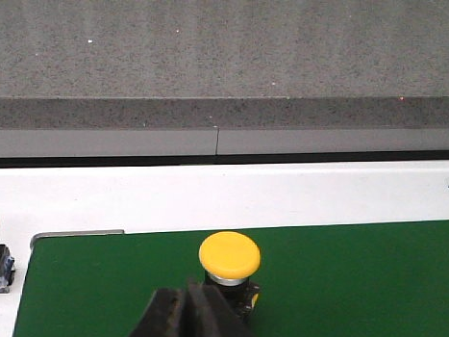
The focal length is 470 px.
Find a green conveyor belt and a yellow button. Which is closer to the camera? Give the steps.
Green conveyor belt: at (381, 303), depth ~ 35.8 cm
Yellow button: at (230, 255), depth ~ 29.6 cm
Comparison: 29.6 < 35.8
Closer: yellow button
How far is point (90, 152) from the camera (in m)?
0.59
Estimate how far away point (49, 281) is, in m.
0.37
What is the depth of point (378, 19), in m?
0.72
